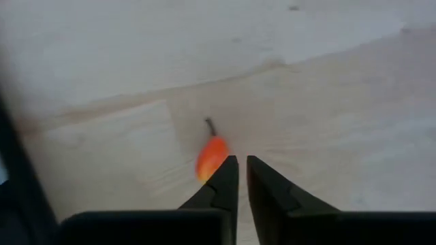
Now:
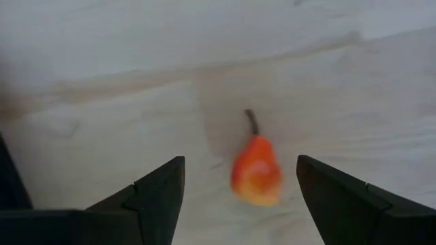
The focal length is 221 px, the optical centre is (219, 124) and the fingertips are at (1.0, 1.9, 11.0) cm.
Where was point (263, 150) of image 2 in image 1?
[218, 147]
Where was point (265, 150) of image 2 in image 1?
[220, 147]
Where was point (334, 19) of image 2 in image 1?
[263, 51]
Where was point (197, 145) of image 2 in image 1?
[172, 146]
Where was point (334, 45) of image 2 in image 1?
[266, 69]
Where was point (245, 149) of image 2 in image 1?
[206, 147]
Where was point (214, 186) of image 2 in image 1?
[186, 178]
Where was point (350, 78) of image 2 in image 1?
[280, 92]
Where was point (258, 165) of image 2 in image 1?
[214, 156]
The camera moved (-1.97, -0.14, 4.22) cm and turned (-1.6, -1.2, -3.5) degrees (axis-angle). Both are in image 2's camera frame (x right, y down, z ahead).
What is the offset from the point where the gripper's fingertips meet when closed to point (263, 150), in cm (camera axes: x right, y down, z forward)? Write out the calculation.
Match in image 1: (218, 147)
Lens distortion: small
With the camera's turn undone = (218, 147) rotated by (1.6, 1.2, 3.5) degrees = (221, 141)
Shift in x = 221 - 263 = -42 px
Pixels from centre = 221 - 219 = 2 px
Depth = (focal length · move right - pixels from centre · move ahead) / shift = (221 · (-1.97) - 2 · 4.22) / (-42) = (-435.37 - 8.44) / (-42) = -443.81 / (-42) = 10.6 cm
Right of the camera = (x - centre x) · depth / focal length = (263 - 219) · 10.6 / 221 = 2.1 cm
Down from the camera = (y - centre y) · depth / focal length = (150 - 124) · 10.6 / 221 = 1.2 cm
Offset = (right, down, depth) - fingertips = (2.1, 1.2, 10.6) - (1.0, 1.9, 11.0) = (1.1, -0.7, -0.4) cm
Is that point where the fingertips would close? yes
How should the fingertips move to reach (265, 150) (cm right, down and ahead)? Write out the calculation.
Match in image 1: (220, 147)
Lens distortion: small
With the camera's turn undone = (220, 147) rotated by (1.6, 1.2, 3.5) degrees = (223, 141)
Shift in x = 223 - 265 = -42 px
Pixels from centre = 223 - 219 = 4 px
Depth = (focal length · move right - pixels from centre · move ahead) / shift = (221 · (-1.97) - 4 · 4.22) / (-42) = (-435.37 - 16.88) / (-42) = -452.25 / (-42) = 10.8 cm
Right of the camera = (x - centre x) · depth / focal length = (265 - 219) · 10.8 / 221 = 2.2 cm
Down from the camera = (y - centre y) · depth / focal length = (150 - 124) · 10.8 / 221 = 1.3 cm
Offset = (right, down, depth) - fingertips = (2.2, 1.3, 10.8) - (1.0, 1.9, 11.0) = (1.2, -0.6, -0.2) cm
Is that point where the fingertips would close? yes
